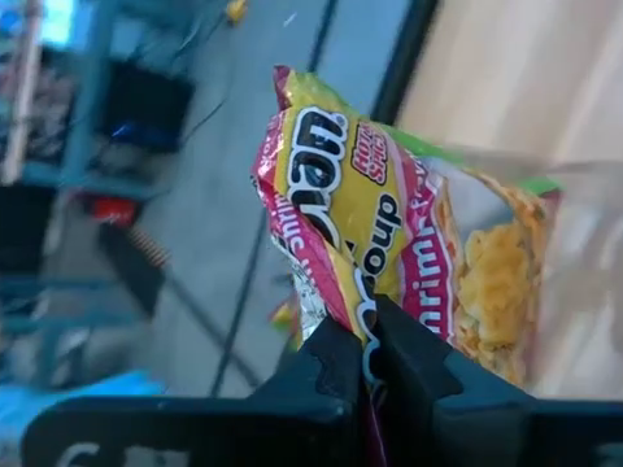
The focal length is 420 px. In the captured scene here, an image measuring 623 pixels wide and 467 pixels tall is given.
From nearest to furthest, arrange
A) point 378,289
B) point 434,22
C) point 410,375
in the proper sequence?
point 410,375, point 378,289, point 434,22

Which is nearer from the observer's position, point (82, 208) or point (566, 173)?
point (566, 173)

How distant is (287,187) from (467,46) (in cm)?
32.5

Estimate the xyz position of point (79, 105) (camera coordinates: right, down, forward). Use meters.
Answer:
(-1.030, -0.569, 1.890)

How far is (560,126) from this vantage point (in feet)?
0.961

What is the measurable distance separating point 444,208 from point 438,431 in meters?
0.081

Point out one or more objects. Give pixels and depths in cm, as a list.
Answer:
- green-pink shrimp packet (390, 222): 11.1 cm

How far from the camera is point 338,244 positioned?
0.322 ft

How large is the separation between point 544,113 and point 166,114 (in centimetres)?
230.2

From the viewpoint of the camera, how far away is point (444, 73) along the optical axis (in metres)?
0.365

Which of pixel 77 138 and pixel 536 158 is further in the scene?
pixel 77 138

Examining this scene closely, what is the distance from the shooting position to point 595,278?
0.880 feet

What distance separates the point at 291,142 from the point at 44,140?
2267 millimetres

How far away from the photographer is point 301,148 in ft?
0.334

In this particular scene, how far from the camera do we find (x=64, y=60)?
1946mm

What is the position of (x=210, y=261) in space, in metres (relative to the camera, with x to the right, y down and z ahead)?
(-0.514, 0.144, 2.174)

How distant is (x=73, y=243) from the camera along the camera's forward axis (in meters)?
2.748

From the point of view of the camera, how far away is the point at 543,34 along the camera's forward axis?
0.308m
